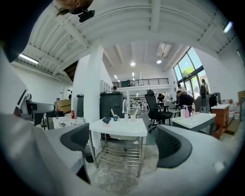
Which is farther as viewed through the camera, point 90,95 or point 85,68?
point 85,68

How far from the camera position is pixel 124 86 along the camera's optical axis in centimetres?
665.9

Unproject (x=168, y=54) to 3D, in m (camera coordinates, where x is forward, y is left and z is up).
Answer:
(3.830, -4.352, 3.998)

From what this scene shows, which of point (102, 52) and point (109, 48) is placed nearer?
point (102, 52)

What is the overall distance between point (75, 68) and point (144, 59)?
20.125 ft

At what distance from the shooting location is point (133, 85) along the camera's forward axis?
6.520 metres

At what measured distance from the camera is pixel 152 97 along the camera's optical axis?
1646mm

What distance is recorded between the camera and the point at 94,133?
0.893m

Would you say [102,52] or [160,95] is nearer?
[102,52]

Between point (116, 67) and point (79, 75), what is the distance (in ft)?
18.685

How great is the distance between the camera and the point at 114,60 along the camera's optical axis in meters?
5.856

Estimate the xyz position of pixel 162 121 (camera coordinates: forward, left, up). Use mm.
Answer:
(1303, -1089, -650)

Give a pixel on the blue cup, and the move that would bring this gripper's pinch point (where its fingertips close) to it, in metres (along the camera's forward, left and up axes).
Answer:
(115, 118), offset (0.795, 0.099, -0.302)

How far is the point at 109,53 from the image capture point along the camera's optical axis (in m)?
5.002

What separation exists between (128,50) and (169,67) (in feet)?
14.884

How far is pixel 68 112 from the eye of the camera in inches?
56.29

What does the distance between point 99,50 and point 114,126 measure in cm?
166.9

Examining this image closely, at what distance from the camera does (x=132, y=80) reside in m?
6.610
